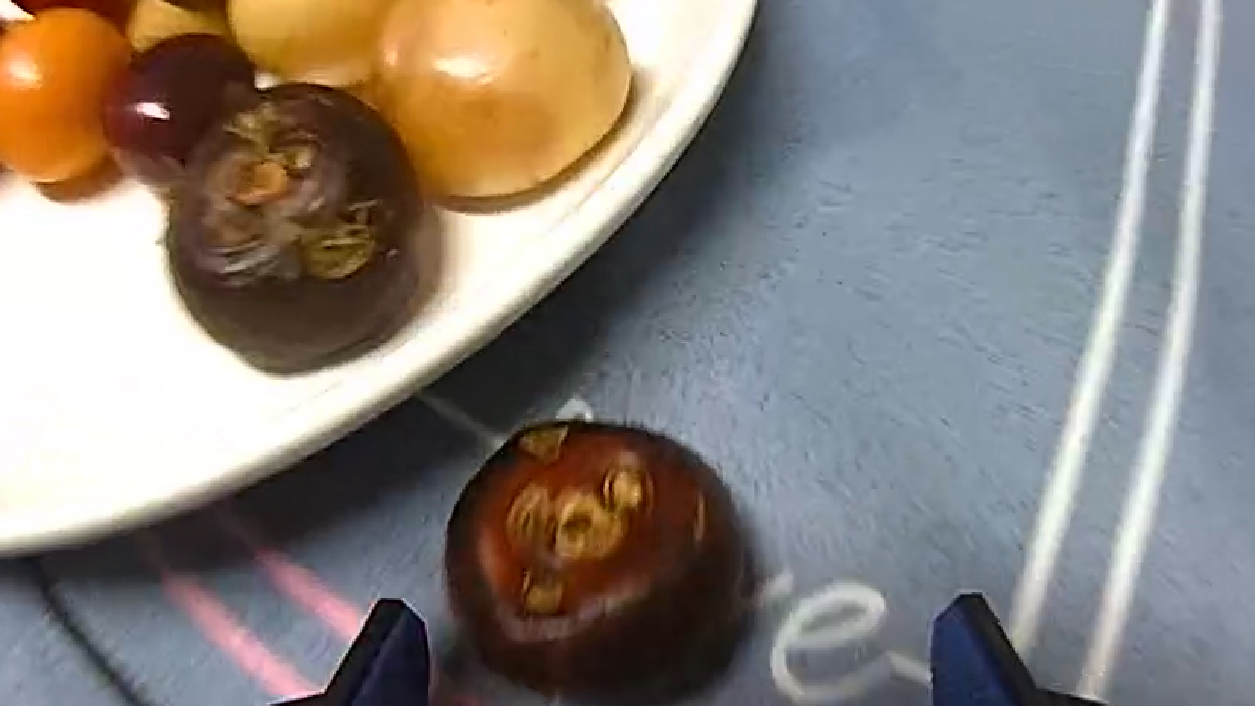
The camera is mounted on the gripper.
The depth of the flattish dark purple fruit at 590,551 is 11.9 centimetres.
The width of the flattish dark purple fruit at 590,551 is 4.1 centimetres.
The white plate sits 14.0 centimetres from the camera.
